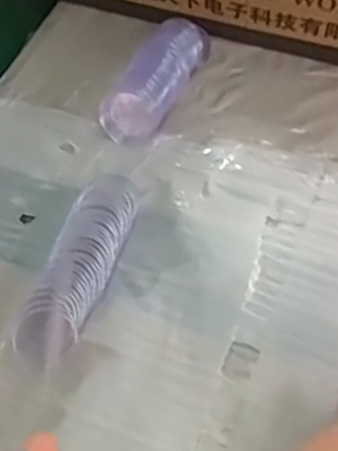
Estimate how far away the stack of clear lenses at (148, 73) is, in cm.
55.7
